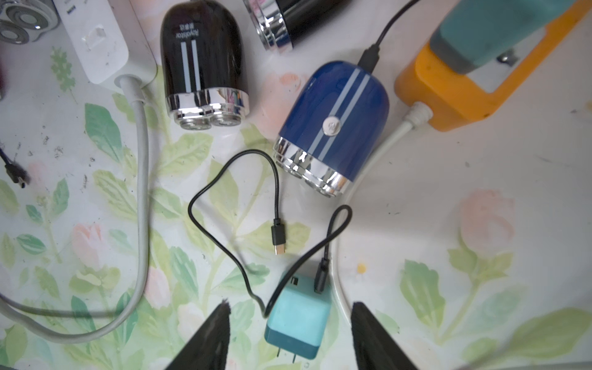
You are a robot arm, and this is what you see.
From the camera's perspective, is 'to the right of the white power strip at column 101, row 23' a wrong description of where the blue electric shaver is? no
If the photo were rotated 360 degrees, which side would the white power strip end up on, left or right? left
If objects in the photo were listed from top to bottom, which of the blue electric shaver or the teal charger would come later? the teal charger
